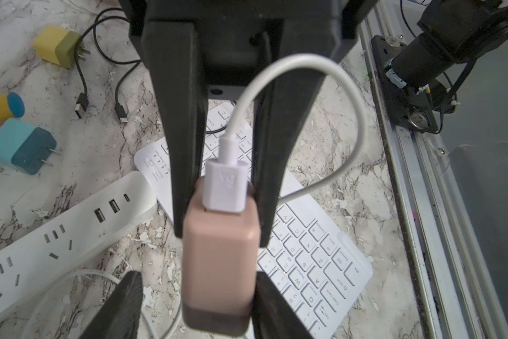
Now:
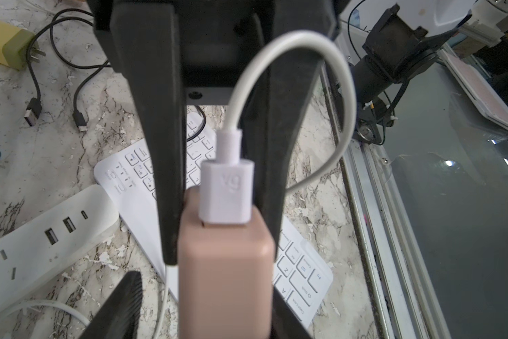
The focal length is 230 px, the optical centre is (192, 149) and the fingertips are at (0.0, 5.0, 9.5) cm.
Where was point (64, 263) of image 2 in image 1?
[110, 240]
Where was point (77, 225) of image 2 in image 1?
[120, 206]
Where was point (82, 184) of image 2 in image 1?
[124, 171]
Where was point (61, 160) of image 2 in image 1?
[105, 148]
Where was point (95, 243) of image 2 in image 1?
[136, 224]
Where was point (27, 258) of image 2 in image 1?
[80, 233]
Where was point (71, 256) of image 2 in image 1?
[116, 234]
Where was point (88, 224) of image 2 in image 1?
[130, 206]
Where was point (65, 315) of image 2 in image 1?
[112, 284]
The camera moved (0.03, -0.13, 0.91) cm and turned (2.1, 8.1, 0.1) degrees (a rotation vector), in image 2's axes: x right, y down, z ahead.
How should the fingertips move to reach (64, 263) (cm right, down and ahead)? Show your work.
In image 1: (110, 240)
Lens distortion: small
Corrected for the turn = (110, 240) rotated by (-2.1, -8.1, -0.1) degrees = (70, 256)
Parallax in y = 256 - 263 = -7 px, too small to triangulate
Depth ≈ 18.0 cm
Right of the camera ≈ -10.1 cm
Down from the camera ≈ 8.4 cm
From the fingertips = (right, down, depth) - fingertips = (-10.1, 8.4, 18.0) - (0.0, 5.0, 9.5) = (-10.1, 3.4, 8.5) cm
Between the fingers? no
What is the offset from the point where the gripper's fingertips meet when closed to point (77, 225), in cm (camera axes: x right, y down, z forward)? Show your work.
In image 1: (120, 206)
Lens distortion: small
Corrected for the turn = (120, 206) rotated by (-2.1, -8.1, -0.1) degrees = (82, 219)
Parallax in y = 219 - 225 = -6 px, too small to triangulate
Depth ≈ 18.8 cm
Right of the camera ≈ -9.5 cm
Down from the camera ≈ 5.8 cm
From the fingertips = (right, down, depth) - fingertips = (-9.5, 5.8, 18.8) - (0.0, 5.0, 9.5) = (-9.5, 0.8, 9.3) cm
Between the fingers? no
